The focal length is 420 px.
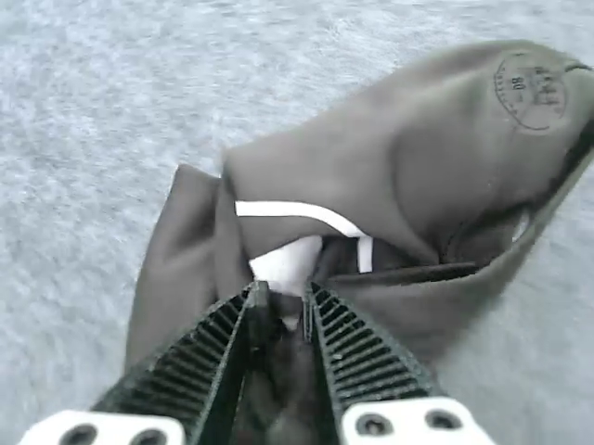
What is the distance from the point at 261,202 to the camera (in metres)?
0.14

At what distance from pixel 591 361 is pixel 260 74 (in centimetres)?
18.3

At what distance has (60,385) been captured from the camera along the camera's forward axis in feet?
0.51

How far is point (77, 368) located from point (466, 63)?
0.603 ft

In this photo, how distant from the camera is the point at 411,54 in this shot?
0.20m

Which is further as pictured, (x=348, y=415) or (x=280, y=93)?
(x=280, y=93)

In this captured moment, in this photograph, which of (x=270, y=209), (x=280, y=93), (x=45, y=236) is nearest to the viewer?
(x=270, y=209)

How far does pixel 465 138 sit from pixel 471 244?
0.04 meters

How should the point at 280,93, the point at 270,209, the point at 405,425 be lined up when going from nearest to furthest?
the point at 405,425
the point at 270,209
the point at 280,93

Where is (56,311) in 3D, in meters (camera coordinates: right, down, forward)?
(-0.088, 0.035, 0.161)

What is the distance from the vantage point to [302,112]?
0.19 m

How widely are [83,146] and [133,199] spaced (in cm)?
3.2

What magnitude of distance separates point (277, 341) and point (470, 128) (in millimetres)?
101

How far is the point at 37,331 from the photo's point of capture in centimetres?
15.9

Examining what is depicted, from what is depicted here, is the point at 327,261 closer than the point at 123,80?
Yes

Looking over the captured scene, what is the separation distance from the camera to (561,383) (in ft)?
0.55

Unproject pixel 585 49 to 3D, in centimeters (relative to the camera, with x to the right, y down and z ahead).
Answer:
(14.5, -8.3, 20.5)

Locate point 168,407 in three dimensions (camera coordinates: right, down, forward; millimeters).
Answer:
(-23, 36, 81)

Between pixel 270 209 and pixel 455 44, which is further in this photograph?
pixel 455 44

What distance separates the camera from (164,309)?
14.7 centimetres

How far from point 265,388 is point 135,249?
75 millimetres

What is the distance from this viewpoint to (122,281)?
0.17m

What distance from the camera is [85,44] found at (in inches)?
7.40
